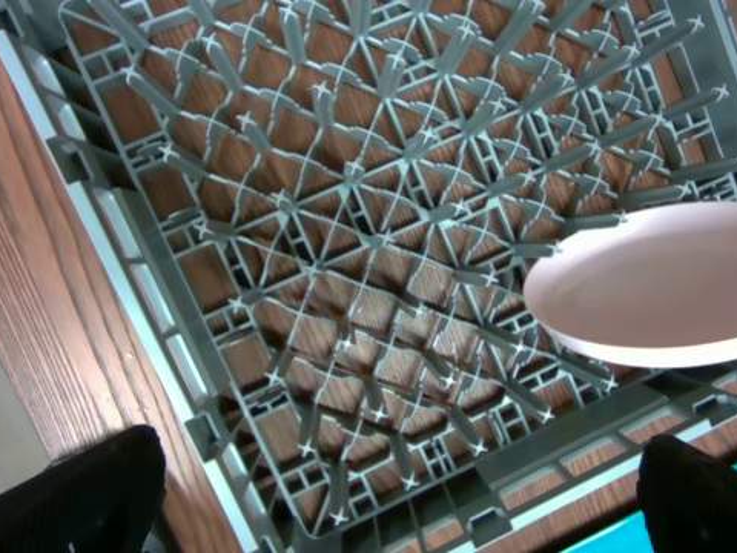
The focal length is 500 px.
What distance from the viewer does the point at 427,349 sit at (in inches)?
16.68

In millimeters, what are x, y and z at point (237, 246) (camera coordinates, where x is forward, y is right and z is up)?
(404, -103, 24)

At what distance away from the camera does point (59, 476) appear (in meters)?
0.074

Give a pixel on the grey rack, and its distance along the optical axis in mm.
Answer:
[295,231], 408 mm

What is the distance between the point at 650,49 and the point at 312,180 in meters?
0.304

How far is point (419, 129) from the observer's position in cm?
40.6

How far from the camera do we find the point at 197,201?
40.2 centimetres

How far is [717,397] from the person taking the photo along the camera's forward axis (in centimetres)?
35.9

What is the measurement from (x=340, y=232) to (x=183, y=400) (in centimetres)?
17.0

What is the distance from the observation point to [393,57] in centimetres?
38.4

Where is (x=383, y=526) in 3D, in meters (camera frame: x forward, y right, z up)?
(0.406, 0.012, -0.204)

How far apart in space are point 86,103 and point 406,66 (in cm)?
24.7

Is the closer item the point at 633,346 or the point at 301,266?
the point at 633,346

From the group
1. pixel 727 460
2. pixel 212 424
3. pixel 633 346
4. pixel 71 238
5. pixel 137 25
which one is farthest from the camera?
pixel 727 460

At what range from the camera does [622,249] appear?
1.242 ft

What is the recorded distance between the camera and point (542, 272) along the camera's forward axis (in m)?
0.375

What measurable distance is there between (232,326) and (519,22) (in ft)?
1.056

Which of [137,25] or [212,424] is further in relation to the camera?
[137,25]
